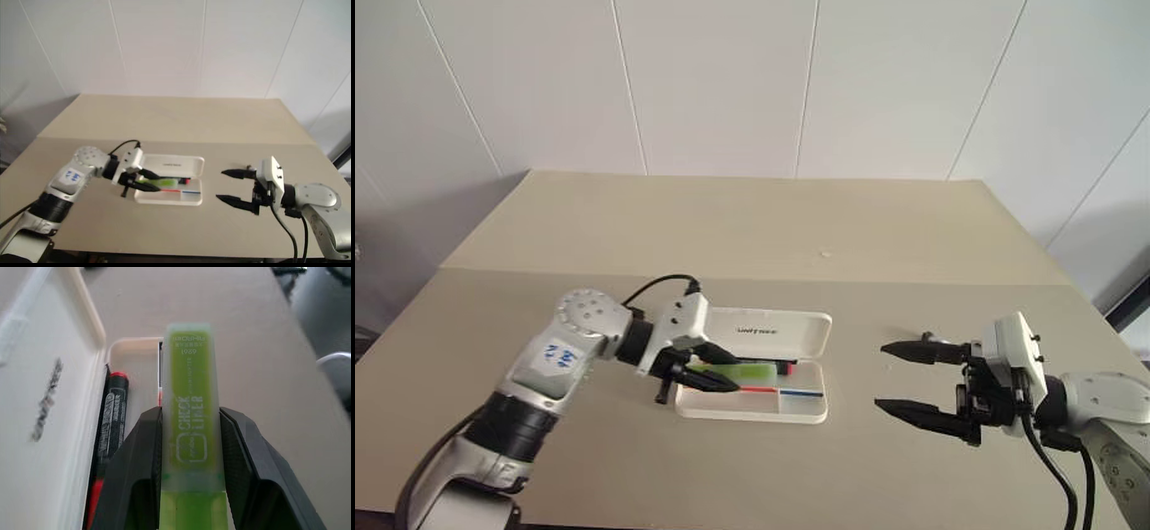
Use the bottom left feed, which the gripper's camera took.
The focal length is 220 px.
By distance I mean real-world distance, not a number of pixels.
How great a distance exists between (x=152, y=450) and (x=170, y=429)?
2.0 cm

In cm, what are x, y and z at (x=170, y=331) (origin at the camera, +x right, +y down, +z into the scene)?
(-0.2, -3.2, 10.2)

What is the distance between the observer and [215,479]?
0.257 ft

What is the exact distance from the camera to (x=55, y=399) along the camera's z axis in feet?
0.47

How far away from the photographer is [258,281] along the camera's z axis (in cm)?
28.4

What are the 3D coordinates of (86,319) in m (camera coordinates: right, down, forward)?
(-0.078, -0.071, 0.190)

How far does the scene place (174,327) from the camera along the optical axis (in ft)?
0.34

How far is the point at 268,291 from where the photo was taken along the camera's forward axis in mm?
272

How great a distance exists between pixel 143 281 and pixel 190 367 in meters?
0.26

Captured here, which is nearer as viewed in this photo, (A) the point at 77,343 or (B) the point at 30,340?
(B) the point at 30,340

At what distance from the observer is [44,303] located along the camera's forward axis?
0.436 ft

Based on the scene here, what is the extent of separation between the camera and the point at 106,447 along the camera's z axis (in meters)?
0.16

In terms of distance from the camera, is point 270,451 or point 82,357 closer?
point 270,451

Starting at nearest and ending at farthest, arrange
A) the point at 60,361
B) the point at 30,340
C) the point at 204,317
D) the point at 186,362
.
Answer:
1. the point at 186,362
2. the point at 30,340
3. the point at 60,361
4. the point at 204,317

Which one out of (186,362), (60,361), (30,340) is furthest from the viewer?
(60,361)

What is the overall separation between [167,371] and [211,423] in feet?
0.10

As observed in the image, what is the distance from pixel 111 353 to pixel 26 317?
4.06 inches

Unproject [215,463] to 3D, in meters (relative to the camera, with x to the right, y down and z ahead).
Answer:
(0.015, 0.024, 0.080)

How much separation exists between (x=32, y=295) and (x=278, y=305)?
25.1 cm

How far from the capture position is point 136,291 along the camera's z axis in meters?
0.29

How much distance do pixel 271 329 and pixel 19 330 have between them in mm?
228

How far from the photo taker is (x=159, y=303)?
0.27 meters

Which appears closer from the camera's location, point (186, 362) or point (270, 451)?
point (270, 451)
